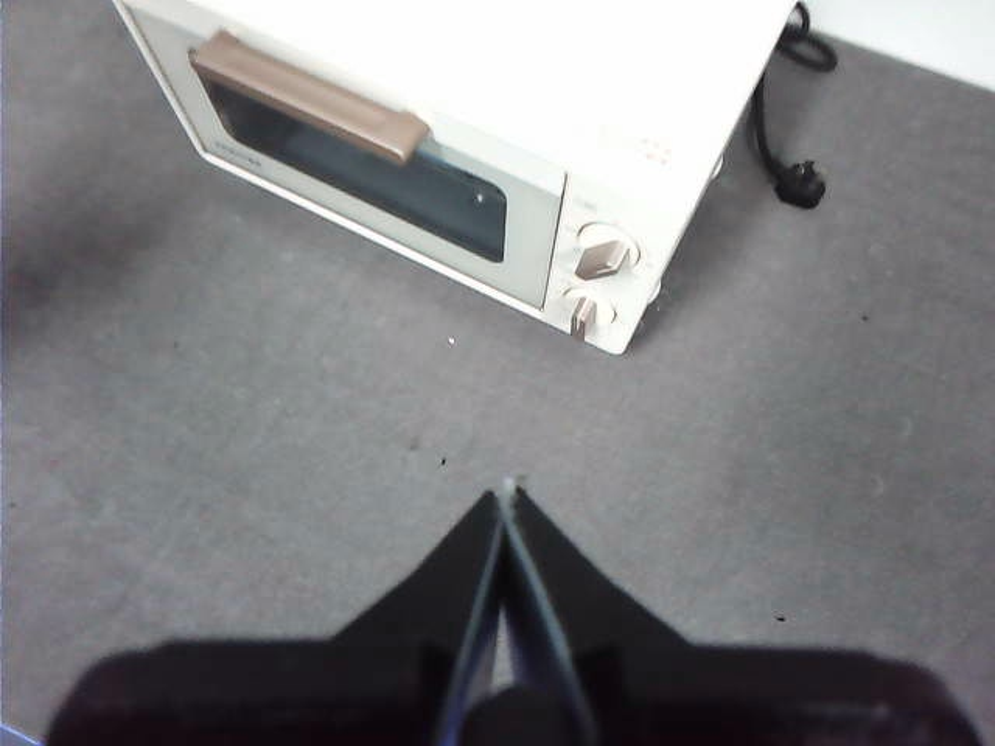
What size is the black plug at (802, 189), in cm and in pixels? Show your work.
Actual span ~ 3.9 cm
Opposite edges: (788, 168), (814, 207)
Apparent span = sqrt((814 - 788)**2 + (207 - 168)**2) = 47 px
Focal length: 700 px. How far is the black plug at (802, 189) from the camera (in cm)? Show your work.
Depth = focal length * actual span / apparent span = 700 * 3.9 / 47 = 58.1 cm
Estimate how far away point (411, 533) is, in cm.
47.5
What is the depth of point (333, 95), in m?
0.37
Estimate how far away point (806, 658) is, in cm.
5.8
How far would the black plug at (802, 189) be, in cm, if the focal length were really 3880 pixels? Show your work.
Depth = focal length * actual span / apparent span = 3880 * 3.9 / 47 = 322.0 cm
